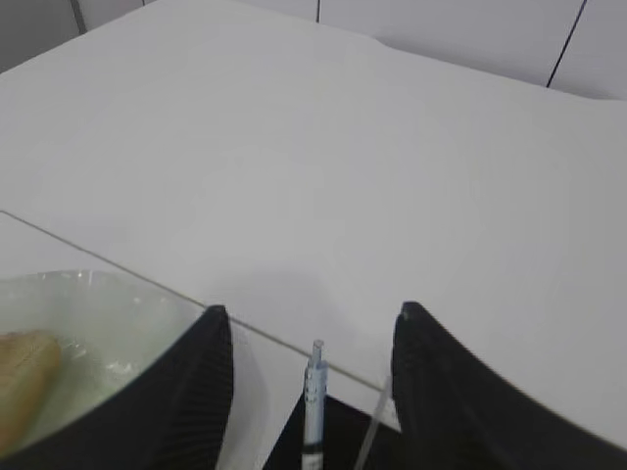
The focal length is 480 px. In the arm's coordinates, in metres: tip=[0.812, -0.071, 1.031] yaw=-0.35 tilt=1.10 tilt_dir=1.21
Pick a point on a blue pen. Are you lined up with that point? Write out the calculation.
Blue pen: pixel (313, 401)
Going straight down, the gripper lands at: (298, 460)
Error right in the image ≈ 0.008 m
Error up in the image ≈ 0.022 m
Image right, in the arm's axes = (cos(yaw), sin(yaw)) = (cos(-0.35), sin(-0.35)) = (0.939, -0.343)
Image up, in the arm's axes = (-sin(yaw), cos(yaw)) = (0.343, 0.939)
Move = error right * image right + error up * image up = 0.008 * (0.939, -0.343) + 0.022 * (0.343, 0.939) = (0.015, 0.018) m
New position = tip + move = (0.812, -0.071) + (0.015, 0.018) = (0.827, -0.053) m
Distance to move = sqrt(0.015^2 + 0.018^2) = 0.023 m
Lined up (within 0.02 m)? 0.023 >= 0.02, so no
